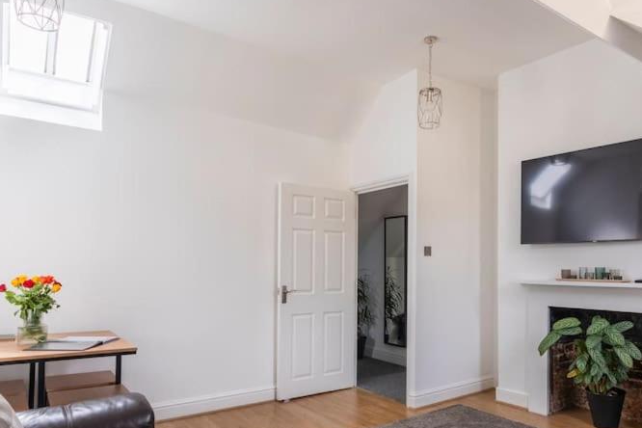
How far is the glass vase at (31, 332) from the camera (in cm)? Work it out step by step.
Edges: (31, 316), (31, 348)
Actual span ~ 18.7 cm
Apparent span = 348 - 316 = 32 px
Focal length ~ 500 px
Distance from the camera = focal length * actual span / apparent span = 500 * 18.7 / 32 = 292.2 cm
